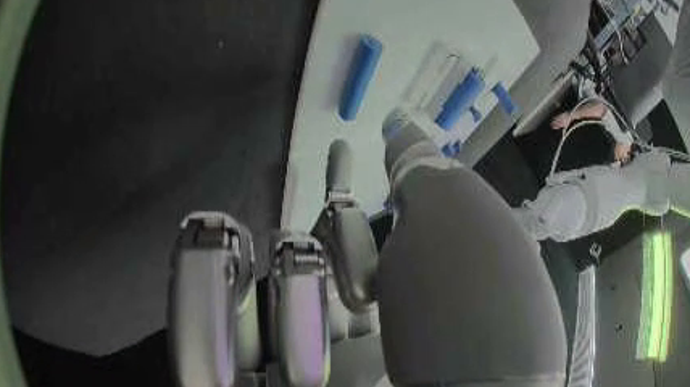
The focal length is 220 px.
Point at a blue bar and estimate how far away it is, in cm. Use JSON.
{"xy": [366, 55], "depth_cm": 11.5}
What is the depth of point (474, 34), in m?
0.170
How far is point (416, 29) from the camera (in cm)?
13.6
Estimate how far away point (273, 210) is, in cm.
21.6
